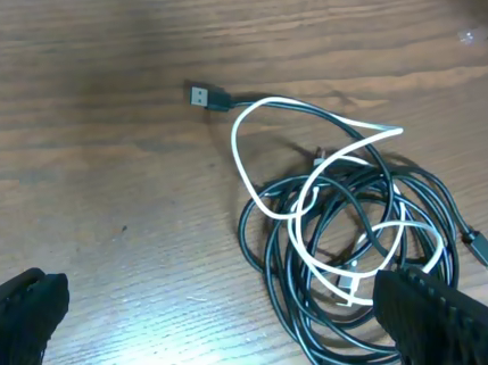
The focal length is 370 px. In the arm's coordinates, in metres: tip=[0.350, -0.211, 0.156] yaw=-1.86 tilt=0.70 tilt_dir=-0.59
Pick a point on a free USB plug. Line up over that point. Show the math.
Free USB plug: pixel (201, 97)
Spot straight below the gripper: (163, 258)
Offset right in the picture ≈ 0.022 m
Offset up in the picture ≈ 0.114 m
Picture right, in the arm's axes = (cos(yaw), sin(yaw)) = (cos(-1.86), sin(-1.86)) = (-0.285, -0.958)
Picture up, in the arm's axes = (-sin(yaw), cos(yaw)) = (0.958, -0.285)
Move = offset right * picture right + offset up * picture up = 0.022 * (-0.285, -0.958) + 0.114 * (0.958, -0.285) = (0.103, -0.054) m
Goal = tip + move = (0.350, -0.211) + (0.103, -0.054) = (0.453, -0.265) m
Length of the move = sqrt(0.103^2 + (-0.054)^2) = 0.116 m
Lined up to begin with (within 0.02 m)? 0.116 >= 0.02, so no
